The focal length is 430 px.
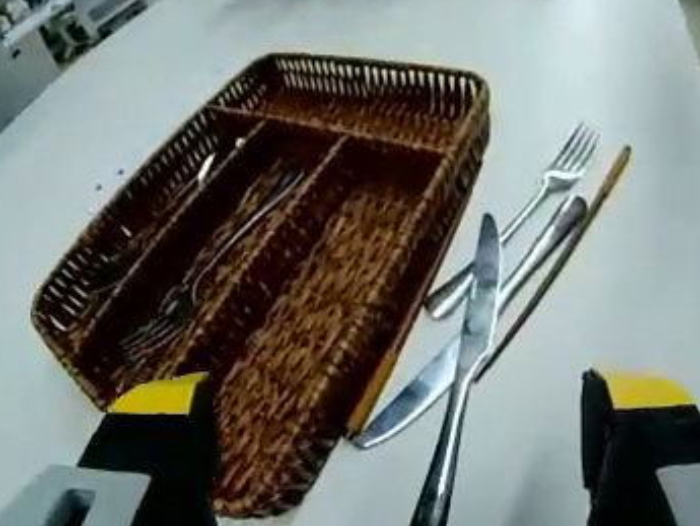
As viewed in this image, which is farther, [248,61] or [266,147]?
[248,61]

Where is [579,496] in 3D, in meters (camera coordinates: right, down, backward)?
(0.115, 0.129, -0.178)

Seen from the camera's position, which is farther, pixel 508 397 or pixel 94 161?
pixel 94 161

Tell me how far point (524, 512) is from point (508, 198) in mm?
217

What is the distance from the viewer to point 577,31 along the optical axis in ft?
1.352

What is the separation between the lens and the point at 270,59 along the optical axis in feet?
1.353

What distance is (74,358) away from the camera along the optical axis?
248mm

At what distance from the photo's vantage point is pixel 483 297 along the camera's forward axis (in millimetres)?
260

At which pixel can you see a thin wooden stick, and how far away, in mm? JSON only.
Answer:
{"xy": [573, 242], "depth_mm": 264}

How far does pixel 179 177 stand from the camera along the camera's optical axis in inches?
14.87

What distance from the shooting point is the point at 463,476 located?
20.3cm

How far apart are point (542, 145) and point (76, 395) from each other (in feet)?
1.419

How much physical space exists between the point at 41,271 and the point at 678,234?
583mm

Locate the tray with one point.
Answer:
[303, 386]

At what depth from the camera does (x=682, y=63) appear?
0.341 m

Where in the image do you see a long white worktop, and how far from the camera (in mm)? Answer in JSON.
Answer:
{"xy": [615, 84], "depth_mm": 344}

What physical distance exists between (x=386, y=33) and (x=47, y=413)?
0.555 meters

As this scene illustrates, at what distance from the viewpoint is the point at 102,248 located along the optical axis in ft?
1.081

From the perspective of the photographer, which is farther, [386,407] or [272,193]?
[272,193]

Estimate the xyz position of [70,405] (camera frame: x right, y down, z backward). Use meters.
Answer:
(-0.222, 0.121, -0.275)

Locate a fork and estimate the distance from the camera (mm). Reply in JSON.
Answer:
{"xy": [542, 189], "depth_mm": 293}
